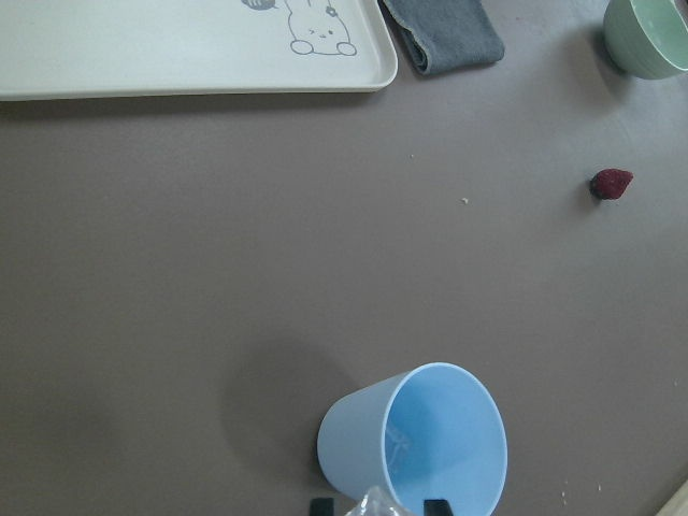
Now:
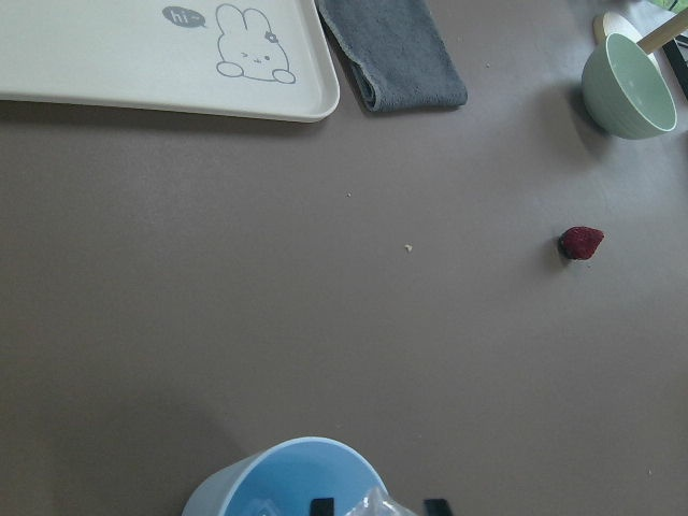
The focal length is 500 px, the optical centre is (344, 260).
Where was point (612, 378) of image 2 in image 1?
[640, 304]
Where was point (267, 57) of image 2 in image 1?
[330, 31]
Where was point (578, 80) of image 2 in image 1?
[600, 22]
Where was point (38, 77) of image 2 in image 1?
[151, 72]
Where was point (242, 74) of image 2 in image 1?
[312, 51]
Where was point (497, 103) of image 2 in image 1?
[529, 55]
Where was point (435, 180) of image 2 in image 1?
[482, 135]
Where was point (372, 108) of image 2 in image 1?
[423, 71]
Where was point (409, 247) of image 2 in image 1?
[465, 200]
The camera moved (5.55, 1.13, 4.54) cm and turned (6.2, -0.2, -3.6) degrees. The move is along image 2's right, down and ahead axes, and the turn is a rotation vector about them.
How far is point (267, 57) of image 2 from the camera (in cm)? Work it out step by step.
Same point in image 1: (330, 31)
Lens distortion: small
With the camera's turn undone = (330, 31) rotated by (-6.2, 0.2, 3.6) degrees = (344, 93)
Parallax in x = 344 - 267 = 77 px
Pixels from centre = 344 - 344 = 0 px
Depth = (focal length * move right - pixels from centre * move ahead) / parallax = (500 * 5.55 - 0 * 4.54) / 77 = (2775 - 0) / 77 = 2775 / 77 = 36.0 cm
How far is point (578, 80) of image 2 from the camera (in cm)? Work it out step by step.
Same point in image 1: (600, 22)
Lens distortion: small
With the camera's turn undone = (600, 22) rotated by (-6.2, 0.2, 3.6) degrees = (604, 101)
Parallax in x = 604 - 578 = 26 px
Pixels from centre = 604 - 344 = 260 px
Depth = (focal length * move right - pixels from centre * move ahead) / parallax = (500 * 5.55 - 260 * 4.54) / 26 = (2775 - 1180.4) / 26 = 1594.6 / 26 = 61.3 cm
